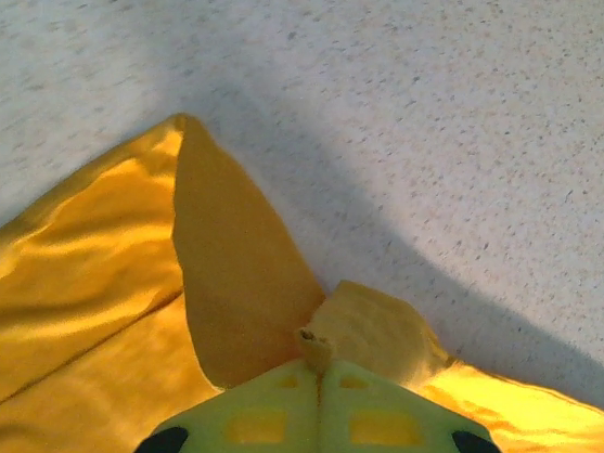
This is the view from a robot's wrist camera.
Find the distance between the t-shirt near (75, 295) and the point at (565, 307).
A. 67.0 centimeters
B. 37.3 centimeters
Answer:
B
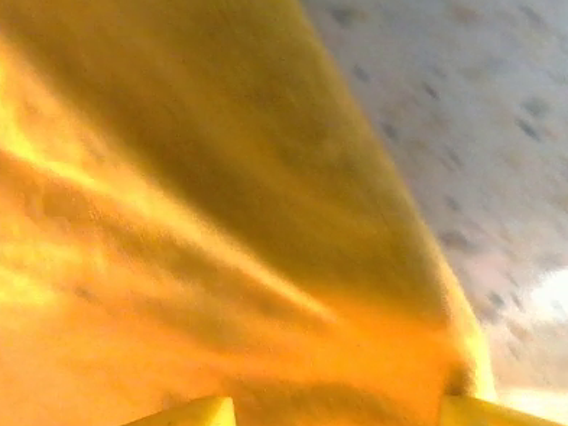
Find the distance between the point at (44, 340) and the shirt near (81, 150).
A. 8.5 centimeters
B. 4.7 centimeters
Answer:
B
